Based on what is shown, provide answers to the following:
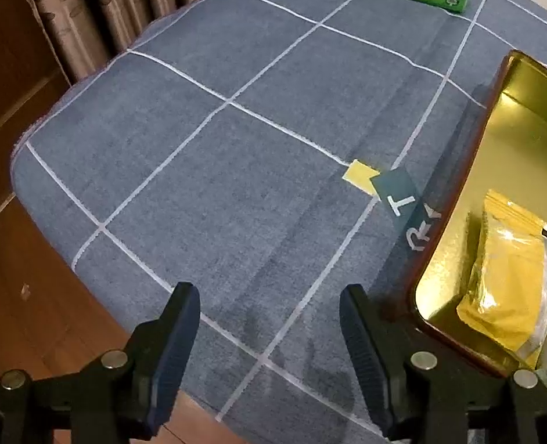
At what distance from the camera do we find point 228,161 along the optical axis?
0.738 ft

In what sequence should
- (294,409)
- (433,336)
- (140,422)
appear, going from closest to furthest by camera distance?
(140,422) < (433,336) < (294,409)

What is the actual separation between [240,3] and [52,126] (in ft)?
0.69

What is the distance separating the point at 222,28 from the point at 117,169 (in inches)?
6.45

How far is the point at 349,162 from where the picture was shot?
8.72 inches

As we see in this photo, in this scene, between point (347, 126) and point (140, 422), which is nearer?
point (140, 422)

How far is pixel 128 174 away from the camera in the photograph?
22.2cm

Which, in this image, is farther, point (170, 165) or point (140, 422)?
point (170, 165)

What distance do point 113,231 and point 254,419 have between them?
5.38 inches

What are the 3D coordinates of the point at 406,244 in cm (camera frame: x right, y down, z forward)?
(7.7, 1.4, 19.7)

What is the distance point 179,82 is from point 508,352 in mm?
288

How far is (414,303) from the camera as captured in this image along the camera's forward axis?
13.8cm

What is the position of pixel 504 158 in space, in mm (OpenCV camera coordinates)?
(171, -43, 221)

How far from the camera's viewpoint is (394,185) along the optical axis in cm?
21.3

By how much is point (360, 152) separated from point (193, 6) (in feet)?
0.76

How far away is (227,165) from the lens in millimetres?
223

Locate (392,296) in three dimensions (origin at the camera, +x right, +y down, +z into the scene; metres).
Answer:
(0.064, 0.041, 0.184)

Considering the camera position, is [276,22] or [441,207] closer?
[441,207]

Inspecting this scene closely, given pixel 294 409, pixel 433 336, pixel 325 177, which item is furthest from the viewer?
pixel 325 177

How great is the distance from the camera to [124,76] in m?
0.26

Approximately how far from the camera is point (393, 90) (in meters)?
0.25

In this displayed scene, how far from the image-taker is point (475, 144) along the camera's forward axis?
0.17 metres

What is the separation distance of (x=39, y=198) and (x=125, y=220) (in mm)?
77
